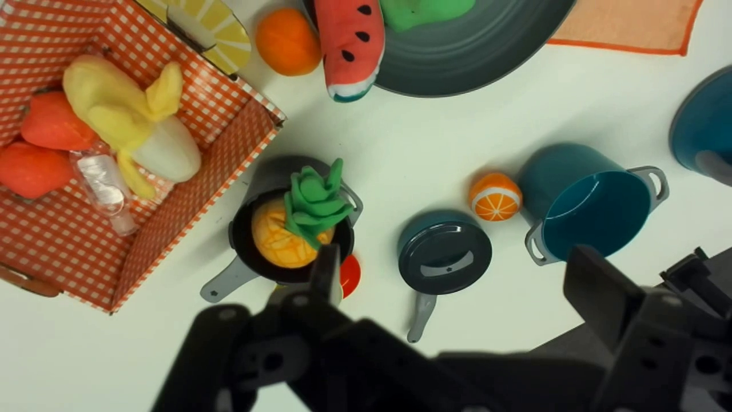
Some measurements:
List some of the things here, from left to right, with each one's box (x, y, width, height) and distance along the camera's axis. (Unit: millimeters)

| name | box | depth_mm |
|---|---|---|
| red checkered basket | [0, 0, 285, 312] | 395 |
| plush banana | [63, 55, 138, 144] | 348 |
| clear plastic bottle | [70, 144, 68, 92] | 411 |
| toy pineapple | [252, 159, 101, 109] | 377 |
| orange fruit toy | [255, 8, 66, 68] | 346 |
| watermelon slice toy | [315, 0, 70, 102] | 319 |
| large gray pan | [376, 0, 200, 97] | 400 |
| small pan with lid | [397, 210, 95, 133] | 495 |
| orange fruit toy | [468, 173, 55, 48] | 458 |
| teal toy pot | [517, 143, 152, 123] | 496 |
| orange cloth napkin | [548, 0, 155, 56] | 413 |
| teal toy pot | [670, 66, 62, 120] | 449 |

